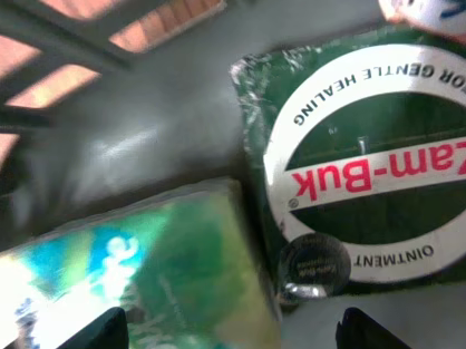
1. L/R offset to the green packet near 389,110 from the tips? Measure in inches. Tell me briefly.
1.5 inches right or so.
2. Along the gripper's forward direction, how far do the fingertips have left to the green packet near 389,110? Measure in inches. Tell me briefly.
It's 0.5 inches.
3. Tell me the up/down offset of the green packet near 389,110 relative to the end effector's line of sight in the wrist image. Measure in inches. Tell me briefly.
That's 2.1 inches up, gripper frame.
